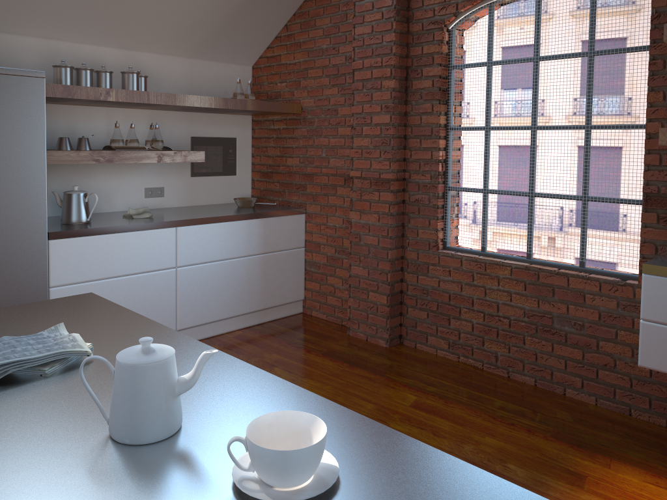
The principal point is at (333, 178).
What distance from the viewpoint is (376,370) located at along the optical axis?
354 cm

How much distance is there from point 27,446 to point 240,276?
3349 mm

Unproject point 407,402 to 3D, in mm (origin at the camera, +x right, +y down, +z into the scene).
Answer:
(399, 1213, 3093)

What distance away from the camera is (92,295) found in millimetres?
1785

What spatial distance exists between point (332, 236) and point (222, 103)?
1.32m

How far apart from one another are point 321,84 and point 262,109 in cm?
51

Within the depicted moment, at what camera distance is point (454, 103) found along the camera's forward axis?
12.2 ft

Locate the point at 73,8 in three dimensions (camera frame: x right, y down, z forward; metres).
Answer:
(-1.69, -1.10, 3.72)

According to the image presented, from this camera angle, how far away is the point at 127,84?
3.76 metres

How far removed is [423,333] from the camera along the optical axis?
3.90m

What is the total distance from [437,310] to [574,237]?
345cm

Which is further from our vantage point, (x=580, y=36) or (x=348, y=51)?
(x=580, y=36)

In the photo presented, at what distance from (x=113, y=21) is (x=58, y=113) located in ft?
2.42

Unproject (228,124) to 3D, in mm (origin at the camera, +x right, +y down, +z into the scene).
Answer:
(-907, -465, 4939)

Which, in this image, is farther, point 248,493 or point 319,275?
point 319,275

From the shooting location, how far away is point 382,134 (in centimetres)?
392

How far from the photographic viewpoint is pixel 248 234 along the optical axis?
4.26 meters

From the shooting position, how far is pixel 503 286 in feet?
11.3

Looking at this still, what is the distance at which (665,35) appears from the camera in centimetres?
250

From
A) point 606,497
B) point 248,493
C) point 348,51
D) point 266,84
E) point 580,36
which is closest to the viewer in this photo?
point 248,493

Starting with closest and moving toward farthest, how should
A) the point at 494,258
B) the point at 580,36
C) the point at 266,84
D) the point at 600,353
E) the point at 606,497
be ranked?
the point at 606,497
the point at 600,353
the point at 494,258
the point at 266,84
the point at 580,36

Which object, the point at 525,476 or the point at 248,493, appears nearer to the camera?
the point at 248,493

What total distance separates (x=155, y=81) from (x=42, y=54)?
0.83 meters
